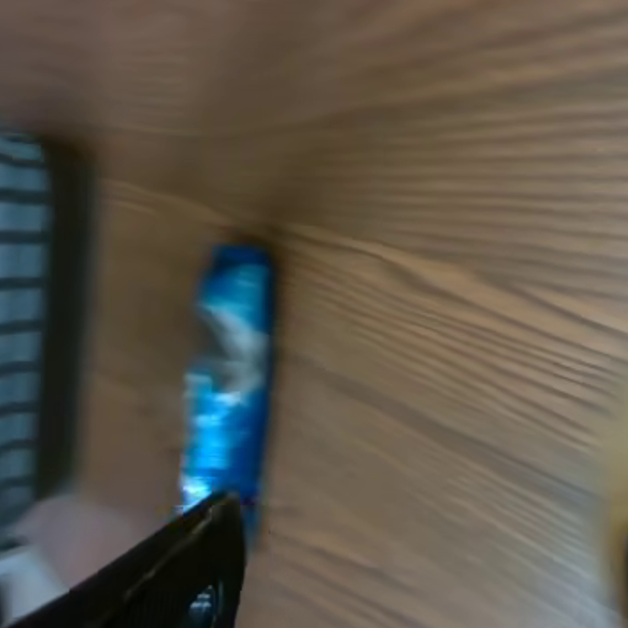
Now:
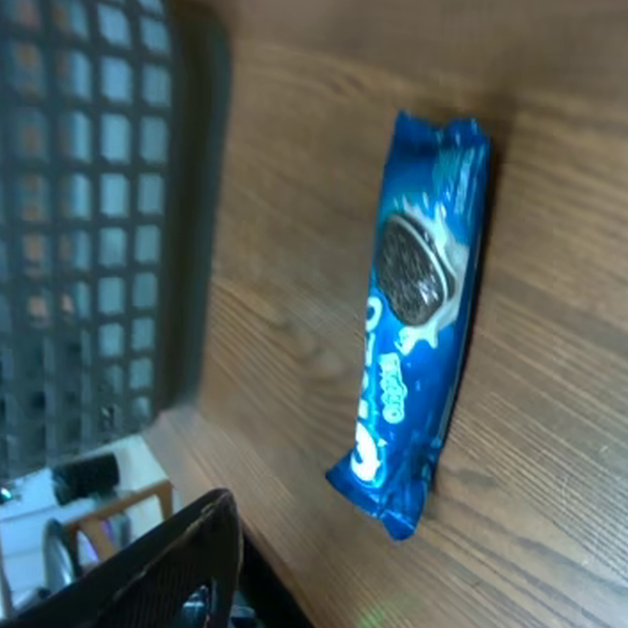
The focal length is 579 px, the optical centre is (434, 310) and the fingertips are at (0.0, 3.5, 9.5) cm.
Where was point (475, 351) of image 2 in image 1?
[274, 411]
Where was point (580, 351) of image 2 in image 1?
[340, 402]
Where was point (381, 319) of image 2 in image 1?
[202, 390]
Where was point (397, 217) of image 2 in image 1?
[210, 316]
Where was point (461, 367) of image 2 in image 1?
[266, 422]
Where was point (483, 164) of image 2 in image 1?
[265, 275]
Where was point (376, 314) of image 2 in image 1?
[198, 386]
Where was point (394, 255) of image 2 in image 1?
[212, 342]
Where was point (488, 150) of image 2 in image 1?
[268, 265]
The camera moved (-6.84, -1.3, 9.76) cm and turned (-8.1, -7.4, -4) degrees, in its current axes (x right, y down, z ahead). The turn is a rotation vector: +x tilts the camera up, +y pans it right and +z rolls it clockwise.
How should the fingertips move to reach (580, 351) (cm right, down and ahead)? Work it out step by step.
In image 1: (340, 402)
Lens distortion: small
Corrected for the turn = (340, 402) rotated by (8.1, 7.4, 4) degrees = (413, 315)
Disparity in x = 413 − 580 = -167 px
Pixels from centre = 413 − 434 = -21 px
Depth = (focal length × move right − pixels from centre × move ahead) / disparity = (579 × (-6.84) − (-21) × 9.76) / (-167) = (-3960.36 − (-204.96)) / (-167) = -3755.4 / (-167) = 22.5 cm
Right of the camera = (x − centre x) × depth / focal length = (580 − 434) × 22.5 / 579 = 5.7 cm
Down from the camera = (y − centre y) × depth / focal length = (351 − 310) × 22.5 / 579 = 1.6 cm
Offset = (right, down, depth) − fingertips = (5.7, 1.6, 22.5) − (0.0, 3.5, 9.5) = (5.7, -1.9, 13.0) cm
Between the fingers? no
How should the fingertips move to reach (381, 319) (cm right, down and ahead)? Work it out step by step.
In image 1: (202, 390)
Lens distortion: small
Corrected for the turn = (202, 390) rotated by (8.1, 7.4, 4) degrees = (284, 293)
Disparity in x = 284 − 381 = -97 px
Pixels from centre = 284 − 434 = -150 px
Depth = (focal length × move right − pixels from centre × move ahead) / disparity = (579 × (-6.84) − (-150) × 9.76) / (-97) = (-3960.36 − (-1464)) / (-97) = -2496.36 / (-97) = 25.7 cm
Right of the camera = (x − centre x) × depth / focal length = (381 − 434) × 25.7 / 579 = -2.4 cm
Down from the camera = (y − centre y) × depth / focal length = (319 − 310) × 25.7 / 579 = 0.4 cm
Offset = (right, down, depth) − fingertips = (-2.4, 0.4, 25.7) − (0.0, 3.5, 9.5) = (-2.4, -3.1, 16.2) cm
Between the fingers? no
